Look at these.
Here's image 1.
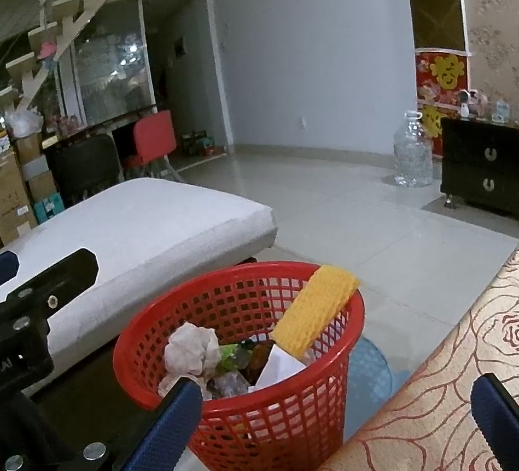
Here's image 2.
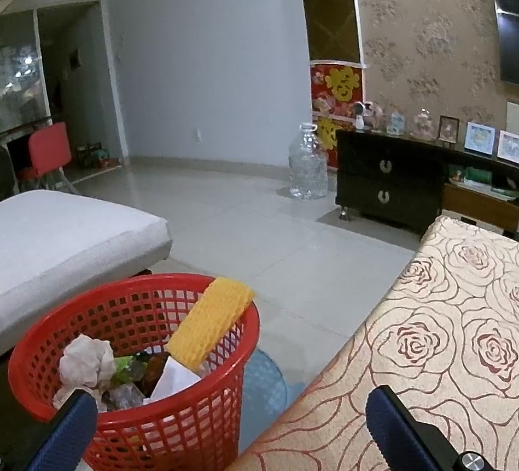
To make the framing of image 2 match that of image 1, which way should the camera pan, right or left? left
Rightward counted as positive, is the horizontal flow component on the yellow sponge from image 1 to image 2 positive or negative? negative
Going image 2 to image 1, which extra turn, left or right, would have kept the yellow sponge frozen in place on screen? right
